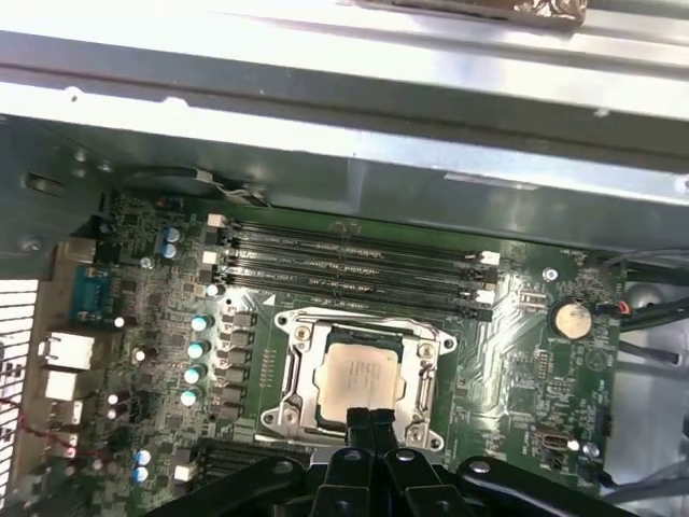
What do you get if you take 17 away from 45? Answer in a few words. You get 28.
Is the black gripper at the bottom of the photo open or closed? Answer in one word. Closed
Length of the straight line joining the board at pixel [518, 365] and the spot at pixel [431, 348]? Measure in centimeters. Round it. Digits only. 5
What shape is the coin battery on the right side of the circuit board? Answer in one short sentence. The battery is round, like a coin.
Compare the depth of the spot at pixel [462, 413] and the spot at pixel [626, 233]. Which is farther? spot at pixel [462, 413]
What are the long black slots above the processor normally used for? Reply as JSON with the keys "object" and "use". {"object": "memory slots", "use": "holding RAM modules and connecting them to the motherboard"}
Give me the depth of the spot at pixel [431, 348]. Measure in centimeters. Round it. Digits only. 23
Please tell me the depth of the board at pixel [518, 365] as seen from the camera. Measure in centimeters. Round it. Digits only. 24
